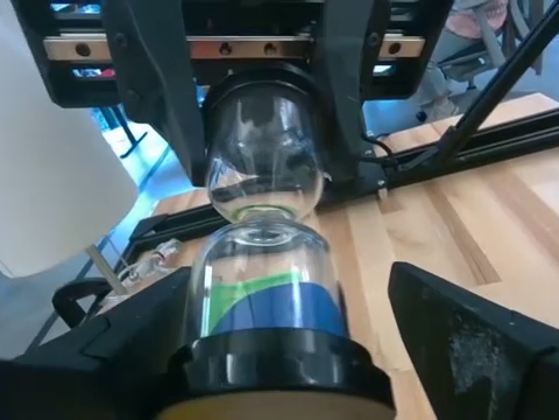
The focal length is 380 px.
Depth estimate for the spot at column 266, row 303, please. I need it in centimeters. I'd say 7.1 centimeters.
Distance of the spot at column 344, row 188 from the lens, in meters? Estimated at 0.568 meters.
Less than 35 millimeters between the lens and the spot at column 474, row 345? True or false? false
